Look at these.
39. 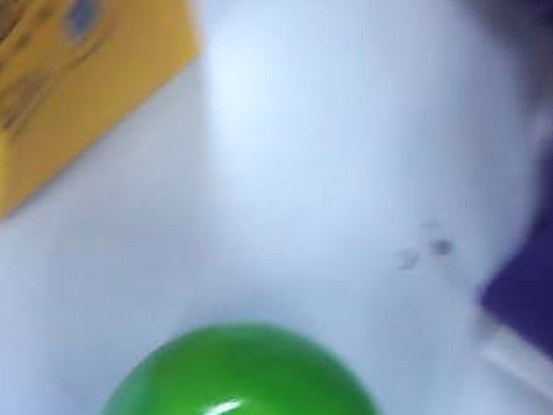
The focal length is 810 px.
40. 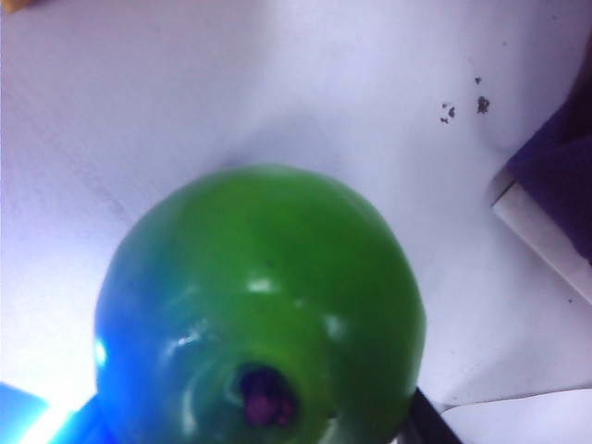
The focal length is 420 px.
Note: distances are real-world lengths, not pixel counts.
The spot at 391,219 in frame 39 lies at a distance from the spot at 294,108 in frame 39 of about 4.9 cm.
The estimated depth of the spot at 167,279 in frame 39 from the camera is 25.8 cm.
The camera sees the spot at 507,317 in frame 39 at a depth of 24.1 cm.
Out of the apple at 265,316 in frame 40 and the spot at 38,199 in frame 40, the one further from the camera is the spot at 38,199 in frame 40.
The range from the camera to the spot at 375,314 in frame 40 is 8.4 cm.
